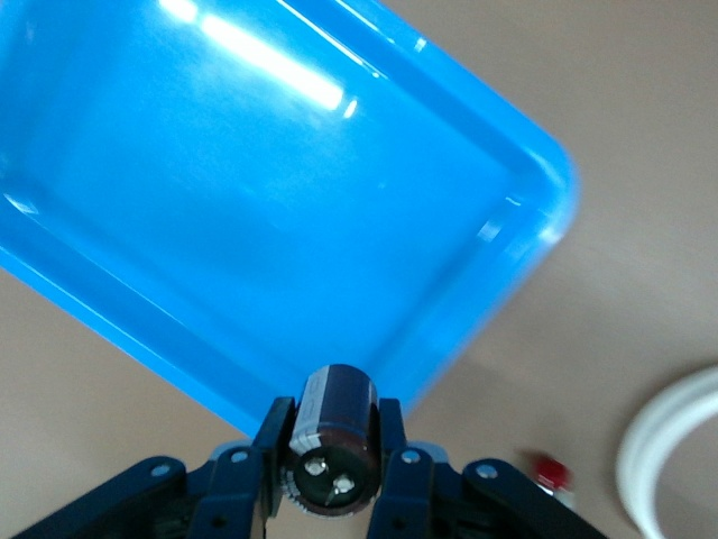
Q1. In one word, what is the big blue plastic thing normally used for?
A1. Storage

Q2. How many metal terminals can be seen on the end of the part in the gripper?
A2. Two terminals

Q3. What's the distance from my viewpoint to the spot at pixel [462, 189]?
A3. roughly 27.3cm

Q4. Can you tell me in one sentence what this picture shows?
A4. A black gripper holds a dark cylindrical part with two metal terminals near a shiny blue tray on a beige surface, with a white curved object and a small red-tipped item off to the right.

